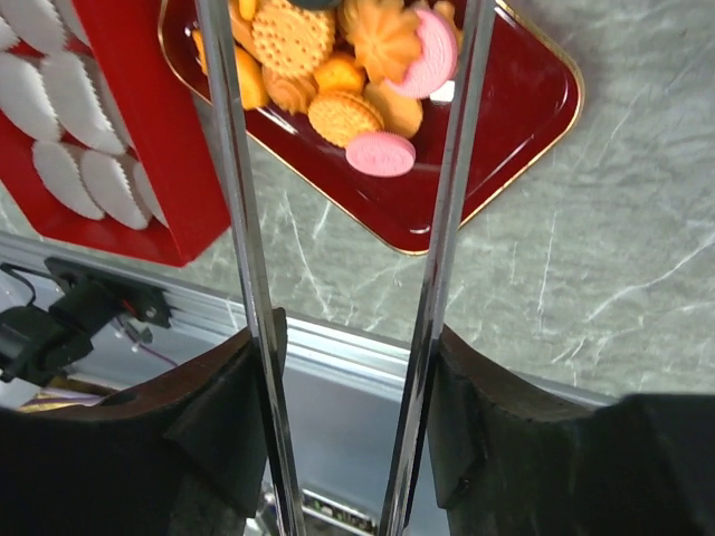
Is the round orange cookie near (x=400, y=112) positioned more than 0.5 inches off the gripper's forward line of sight? Answer yes or no.
Yes
Consider the pink cookie near (x=375, y=153). Is the tray near (x=532, y=103) to its right or its left in the image?
Right
Quick check: if the gripper pushes 3.6 inches straight ahead, do the fingertips stop short of the pink cookie near (x=375, y=153)? Answer yes or no.
Yes
